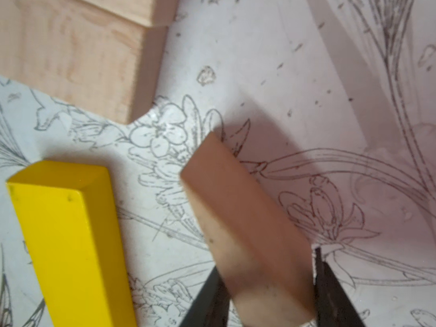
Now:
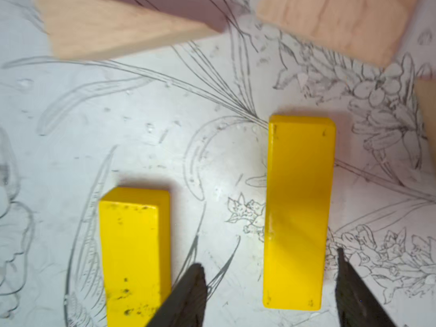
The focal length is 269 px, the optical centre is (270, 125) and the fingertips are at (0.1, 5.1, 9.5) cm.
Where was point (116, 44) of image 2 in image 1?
out of view
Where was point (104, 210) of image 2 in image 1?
out of view
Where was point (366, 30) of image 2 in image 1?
[86, 77]
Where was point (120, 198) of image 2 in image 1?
out of view
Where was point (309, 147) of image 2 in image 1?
[56, 212]
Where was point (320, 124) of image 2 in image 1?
[63, 188]
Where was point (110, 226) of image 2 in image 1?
out of view
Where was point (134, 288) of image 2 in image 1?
out of view
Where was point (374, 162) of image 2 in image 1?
[172, 218]
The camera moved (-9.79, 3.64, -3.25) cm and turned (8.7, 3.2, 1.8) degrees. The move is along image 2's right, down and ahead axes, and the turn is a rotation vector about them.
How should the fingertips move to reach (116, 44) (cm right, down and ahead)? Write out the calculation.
In image 1: out of view, so can't triangulate
Depth ~ 9.8 cm
Right of the camera ~ -5.6 cm
Down from the camera ~ -2.8 cm
Offset = (right, down, depth) - fingertips = (-5.6, -2.8, 9.8) - (0.1, 5.1, 9.5) = (-5.7, -7.9, 0.3) cm
Is that point where the fingertips would close? no
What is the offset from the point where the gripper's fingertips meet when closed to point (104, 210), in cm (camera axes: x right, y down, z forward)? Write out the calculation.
In image 1: out of view, so can't triangulate
Depth ~ 12.9 cm
Right of the camera ~ -7.9 cm
Down from the camera ~ 3.8 cm
Offset = (right, down, depth) - fingertips = (-7.9, 3.8, 12.9) - (0.1, 5.1, 9.5) = (-8.0, -1.3, 3.4) cm
Is that point where the fingertips would close? no
